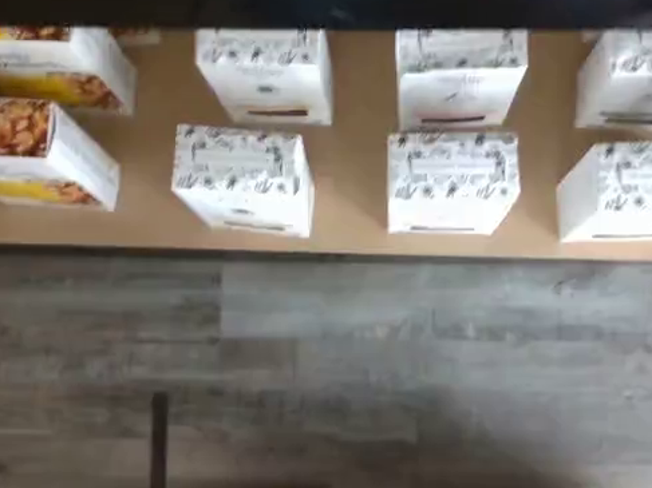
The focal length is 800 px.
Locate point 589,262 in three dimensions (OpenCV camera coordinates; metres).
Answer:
(0.324, 0.023, 0.993)

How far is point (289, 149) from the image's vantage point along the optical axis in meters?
0.782

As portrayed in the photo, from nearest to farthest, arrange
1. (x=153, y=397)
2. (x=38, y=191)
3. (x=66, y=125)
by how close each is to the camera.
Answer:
(x=66, y=125) → (x=38, y=191) → (x=153, y=397)

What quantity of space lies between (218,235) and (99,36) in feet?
0.836

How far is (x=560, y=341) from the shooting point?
3.207 feet

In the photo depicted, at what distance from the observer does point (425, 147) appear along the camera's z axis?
0.775m

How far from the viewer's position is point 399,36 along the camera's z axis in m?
0.814

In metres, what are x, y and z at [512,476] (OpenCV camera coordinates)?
(0.222, 0.277, 0.952)

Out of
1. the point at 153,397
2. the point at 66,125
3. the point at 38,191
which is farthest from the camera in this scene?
the point at 153,397

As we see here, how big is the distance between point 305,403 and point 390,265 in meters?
0.201

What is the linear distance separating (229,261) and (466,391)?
338 mm

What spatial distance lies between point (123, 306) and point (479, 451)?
47.8cm

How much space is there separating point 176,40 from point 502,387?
0.584 metres

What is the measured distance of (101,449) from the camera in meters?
0.994

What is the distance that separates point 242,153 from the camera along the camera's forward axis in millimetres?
787

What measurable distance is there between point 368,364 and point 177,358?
9.48 inches

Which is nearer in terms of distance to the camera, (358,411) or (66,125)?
(66,125)

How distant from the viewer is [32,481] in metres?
0.993

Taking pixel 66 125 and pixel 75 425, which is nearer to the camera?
pixel 66 125

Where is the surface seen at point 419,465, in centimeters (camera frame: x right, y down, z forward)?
(11.3, 26.8, 96.2)

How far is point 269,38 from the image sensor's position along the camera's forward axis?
82.0cm

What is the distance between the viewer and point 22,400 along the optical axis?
1.013 metres

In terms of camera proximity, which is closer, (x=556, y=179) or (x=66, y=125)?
(x=66, y=125)
